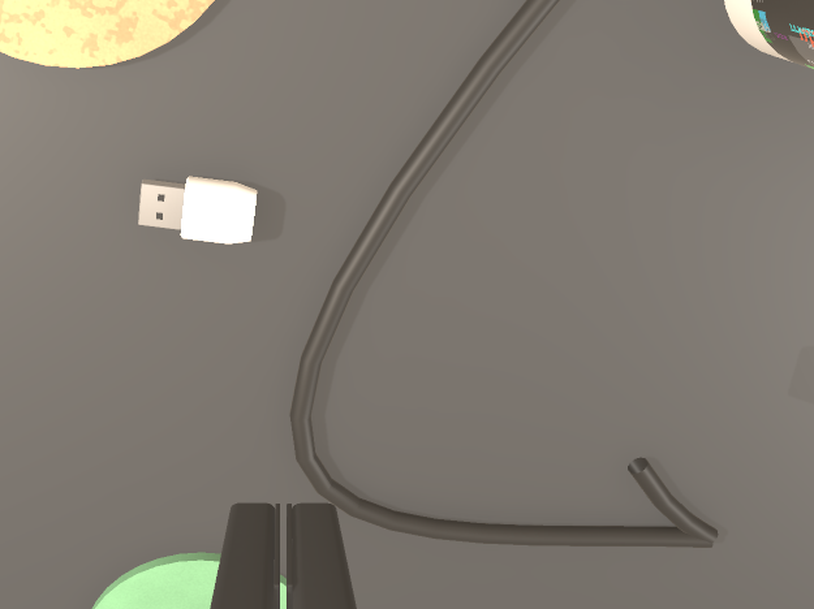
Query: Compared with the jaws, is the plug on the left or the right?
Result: Left.
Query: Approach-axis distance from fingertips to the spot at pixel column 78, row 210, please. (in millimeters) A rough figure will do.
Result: 143 millimetres.
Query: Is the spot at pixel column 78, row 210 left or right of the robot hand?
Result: Left.
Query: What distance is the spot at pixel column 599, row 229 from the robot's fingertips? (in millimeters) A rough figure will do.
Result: 172 millimetres.
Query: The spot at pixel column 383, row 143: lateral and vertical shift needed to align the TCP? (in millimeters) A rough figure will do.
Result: Right by 27 millimetres, up by 17 millimetres.
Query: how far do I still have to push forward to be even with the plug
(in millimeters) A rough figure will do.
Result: 134 millimetres.
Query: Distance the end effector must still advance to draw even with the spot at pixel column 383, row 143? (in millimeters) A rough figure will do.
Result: 145 millimetres.
